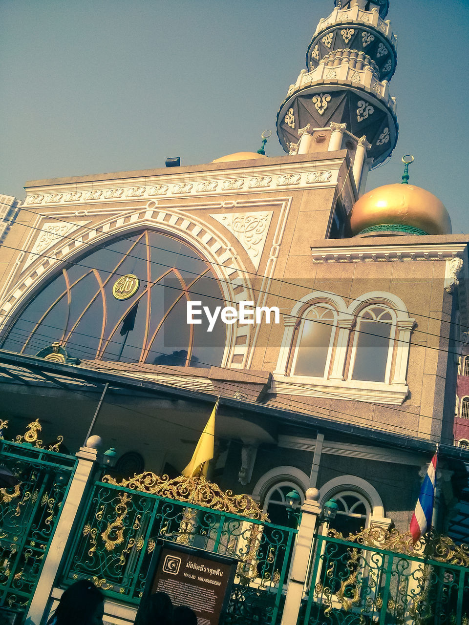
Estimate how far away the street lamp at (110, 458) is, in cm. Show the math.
Edges: (110, 447), (110, 467)
Actual size ≈ 30.0 cm
Size in pixels = 467 − 447 = 20 px
Focal length ≈ 540 px
Distance = focal length × actual size / size in pixels = 540 × 30.0 / 20 = 810.0 cm
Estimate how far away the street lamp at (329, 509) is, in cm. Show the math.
Edges: (334, 498), (325, 521)
Actual size ≈ 36.2 cm
Size in pixels = √((334 − 325)² + (521 − 498)²) = 25 px
Distance = focal length × actual size / size in pixels = 540 × 36.2 / 25 = 781.9 cm
